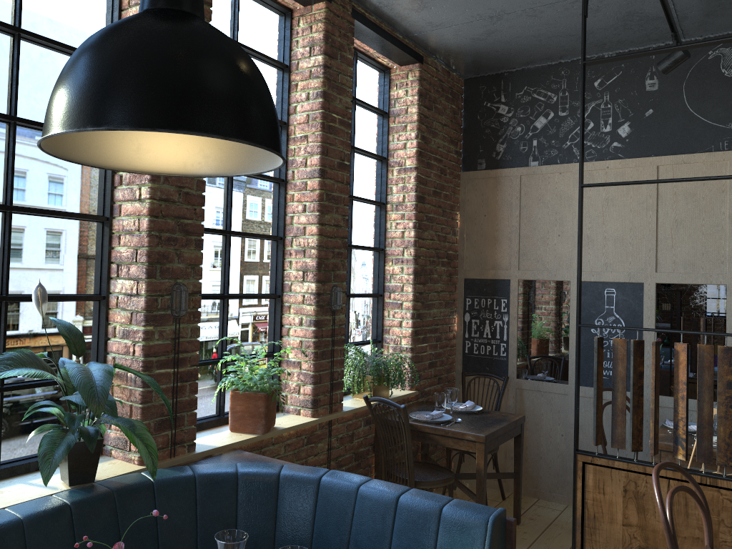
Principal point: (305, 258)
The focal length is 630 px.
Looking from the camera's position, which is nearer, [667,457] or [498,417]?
[667,457]

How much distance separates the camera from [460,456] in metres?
4.82

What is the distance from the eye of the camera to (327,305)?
3.68 meters

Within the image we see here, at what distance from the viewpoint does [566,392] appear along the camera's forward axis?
465 centimetres

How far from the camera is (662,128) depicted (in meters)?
4.39

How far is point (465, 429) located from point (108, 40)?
10.6 feet

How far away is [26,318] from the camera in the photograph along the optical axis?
2.48 m

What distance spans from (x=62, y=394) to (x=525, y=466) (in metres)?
3.62

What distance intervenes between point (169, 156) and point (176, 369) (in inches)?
53.0

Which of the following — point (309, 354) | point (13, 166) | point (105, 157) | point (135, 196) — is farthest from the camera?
point (309, 354)

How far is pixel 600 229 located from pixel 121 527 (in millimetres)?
3817

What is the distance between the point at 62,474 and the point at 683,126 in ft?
14.3

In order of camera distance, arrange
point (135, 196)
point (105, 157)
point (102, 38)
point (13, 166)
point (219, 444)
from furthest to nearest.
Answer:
point (219, 444), point (135, 196), point (13, 166), point (105, 157), point (102, 38)

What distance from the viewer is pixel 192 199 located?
110 inches

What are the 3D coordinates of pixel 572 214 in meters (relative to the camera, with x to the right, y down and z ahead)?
(1.98, -0.32, 4.69)

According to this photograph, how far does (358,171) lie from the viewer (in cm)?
448

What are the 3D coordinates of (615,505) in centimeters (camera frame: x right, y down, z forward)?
(140, 112, 285)

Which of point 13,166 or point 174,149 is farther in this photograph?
point 13,166

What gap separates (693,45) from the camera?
2752mm

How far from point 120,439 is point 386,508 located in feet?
3.73

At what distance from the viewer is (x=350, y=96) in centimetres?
384

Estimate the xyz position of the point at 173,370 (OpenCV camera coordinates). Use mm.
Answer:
(-573, 486, 2724)

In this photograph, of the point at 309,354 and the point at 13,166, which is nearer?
the point at 13,166
